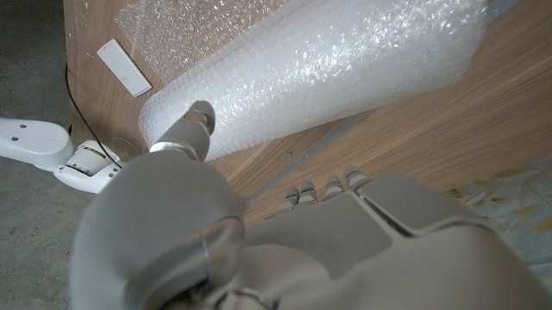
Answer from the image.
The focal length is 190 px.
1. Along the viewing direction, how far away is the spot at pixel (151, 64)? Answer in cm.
Maybe 34.3 centimeters.
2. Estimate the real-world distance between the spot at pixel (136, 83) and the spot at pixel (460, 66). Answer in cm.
Roughly 47.6 centimeters in a straight line.
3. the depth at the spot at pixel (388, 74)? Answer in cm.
Its depth is about 17.9 centimeters.
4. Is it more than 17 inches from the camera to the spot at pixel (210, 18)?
no
